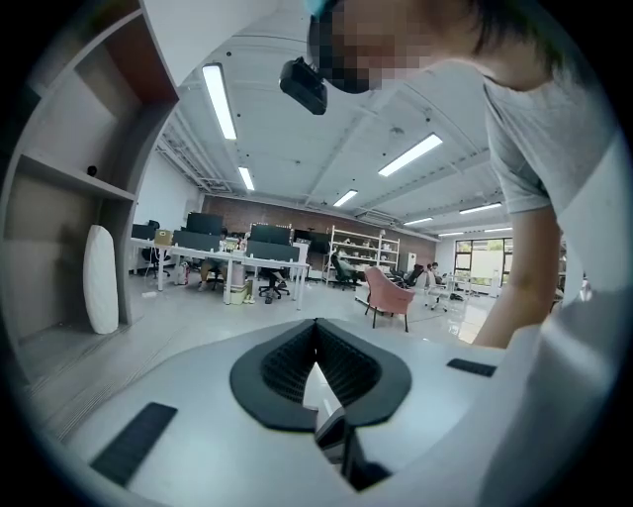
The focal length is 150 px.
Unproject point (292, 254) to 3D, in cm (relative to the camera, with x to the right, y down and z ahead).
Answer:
(-35.9, 7.7, 231.0)

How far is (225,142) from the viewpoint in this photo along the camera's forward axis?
2116 mm

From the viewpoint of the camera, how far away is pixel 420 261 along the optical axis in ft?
17.528

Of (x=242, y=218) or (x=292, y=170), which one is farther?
(x=242, y=218)

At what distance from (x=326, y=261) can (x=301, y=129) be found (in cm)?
397.1

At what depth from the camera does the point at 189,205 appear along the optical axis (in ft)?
12.082

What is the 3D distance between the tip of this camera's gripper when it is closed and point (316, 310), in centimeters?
268.1

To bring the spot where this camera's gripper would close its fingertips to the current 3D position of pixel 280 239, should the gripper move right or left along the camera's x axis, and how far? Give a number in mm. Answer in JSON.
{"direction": "left", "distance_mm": 552}

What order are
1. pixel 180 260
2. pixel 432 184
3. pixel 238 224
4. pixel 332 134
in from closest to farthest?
pixel 332 134, pixel 180 260, pixel 432 184, pixel 238 224

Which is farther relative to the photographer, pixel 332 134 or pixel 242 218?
pixel 242 218

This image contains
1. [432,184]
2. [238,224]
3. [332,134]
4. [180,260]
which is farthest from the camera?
[238,224]

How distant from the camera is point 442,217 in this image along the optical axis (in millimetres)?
4241

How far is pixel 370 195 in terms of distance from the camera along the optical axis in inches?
164.73

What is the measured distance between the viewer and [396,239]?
5353mm

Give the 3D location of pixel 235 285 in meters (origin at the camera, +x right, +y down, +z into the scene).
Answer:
(-1.295, 0.583, 2.226)

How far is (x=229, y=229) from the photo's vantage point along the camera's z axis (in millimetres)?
4389

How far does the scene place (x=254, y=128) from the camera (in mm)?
1990

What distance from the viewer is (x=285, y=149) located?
2556mm

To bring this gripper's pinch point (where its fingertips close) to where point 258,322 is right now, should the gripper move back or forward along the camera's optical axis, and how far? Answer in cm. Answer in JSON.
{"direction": "forward", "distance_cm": 167.0}

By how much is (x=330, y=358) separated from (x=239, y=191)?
17.643 ft

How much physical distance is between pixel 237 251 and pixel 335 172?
8.982ft

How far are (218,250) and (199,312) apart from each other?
94.0 centimetres

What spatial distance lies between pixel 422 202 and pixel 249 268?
18.790 feet

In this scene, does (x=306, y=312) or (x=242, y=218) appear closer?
(x=306, y=312)

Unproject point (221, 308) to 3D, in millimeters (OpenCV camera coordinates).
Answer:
(-1402, 873, 1916)

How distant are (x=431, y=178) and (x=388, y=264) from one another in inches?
140.92

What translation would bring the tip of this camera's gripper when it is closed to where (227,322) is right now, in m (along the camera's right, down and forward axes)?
(-1.096, 0.851, 1.483)
